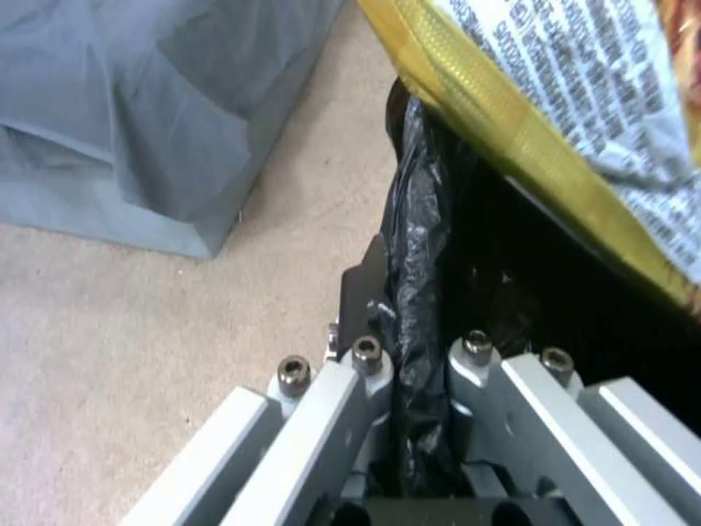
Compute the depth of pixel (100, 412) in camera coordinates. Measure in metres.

Its depth is about 0.518 m.

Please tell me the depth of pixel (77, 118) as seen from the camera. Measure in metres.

About 0.441 m.

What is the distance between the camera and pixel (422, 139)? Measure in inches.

4.2 in or so.

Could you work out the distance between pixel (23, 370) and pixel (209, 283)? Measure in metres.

Close to 0.332 m.

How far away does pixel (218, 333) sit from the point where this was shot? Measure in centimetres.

The depth is 53.9 cm.

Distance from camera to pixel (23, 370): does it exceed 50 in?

nope

